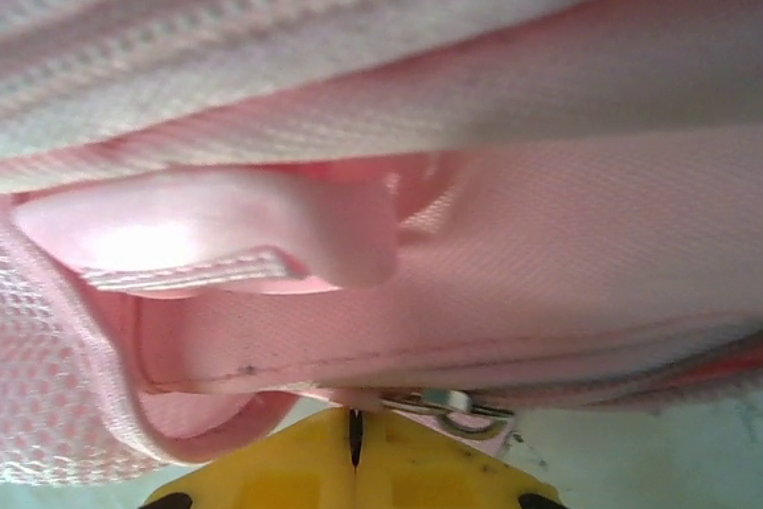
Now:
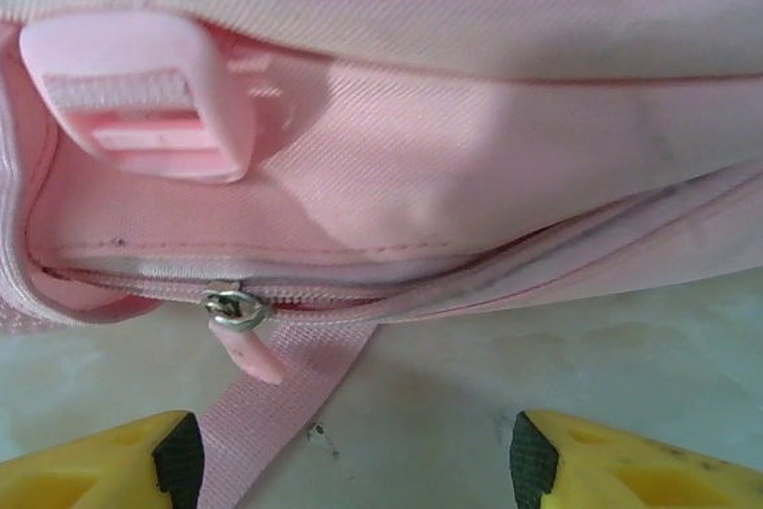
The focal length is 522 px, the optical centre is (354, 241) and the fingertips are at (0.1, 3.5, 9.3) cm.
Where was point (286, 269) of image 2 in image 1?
[476, 370]
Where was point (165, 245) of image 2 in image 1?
[304, 365]
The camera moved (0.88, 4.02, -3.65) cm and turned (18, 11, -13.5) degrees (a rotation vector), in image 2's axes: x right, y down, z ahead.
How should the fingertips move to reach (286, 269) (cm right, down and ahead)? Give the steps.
Match in image 1: (476, 370)
Lens distortion: small
With the camera's turn undone = (476, 370) rotated by (-18, -11, 13.5) degrees = (326, 577)
Parallax in y = 577 - 269 = 308 px
Pixels from centre = 577 - 241 = 336 px
Depth = (focal length * move down - pixels from centre * move ahead) / parallax = (522 * 4.02 - 336 * (-3.65)) / 308 = (2098.44 - (-1226.4)) / 308 = 3324.84 / 308 = 10.8 cm
Right of the camera = (x - centre x) * depth / focal length = (286 - 354) * 10.8 / 522 = -1.4 cm
Down from the camera = (y - centre y) * depth / focal length = (269 - 241) * 10.8 / 522 = 0.6 cm
Offset = (right, down, depth) - fingertips = (-1.4, 0.6, 10.8) - (0.1, 3.5, 9.3) = (-1.5, -2.9, 1.5) cm
If I closed now, would that point be between the fingertips? no
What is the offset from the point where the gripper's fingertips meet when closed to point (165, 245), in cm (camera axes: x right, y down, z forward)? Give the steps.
Match in image 1: (304, 365)
Lens distortion: small
With the camera's turn undone = (304, 365) rotated by (-18, -11, 13.5) degrees = (130, 537)
Parallax in y = 537 - 245 = 292 px
Pixels from centre = 537 - 241 = 296 px
Depth = (focal length * move down - pixels from centre * move ahead) / parallax = (522 * 4.02 - 296 * (-3.65)) / 292 = (2098.44 - (-1080.4)) / 292 = 3178.84 / 292 = 10.9 cm
Right of the camera = (x - centre x) * depth / focal length = (165 - 354) * 10.9 / 522 = -3.9 cm
Down from the camera = (y - centre y) * depth / focal length = (245 - 241) * 10.9 / 522 = 0.1 cm
Offset = (right, down, depth) - fingertips = (-3.9, 0.1, 10.9) - (0.1, 3.5, 9.3) = (-4.0, -3.4, 1.6) cm
If I closed now, would that point be between the fingertips? no
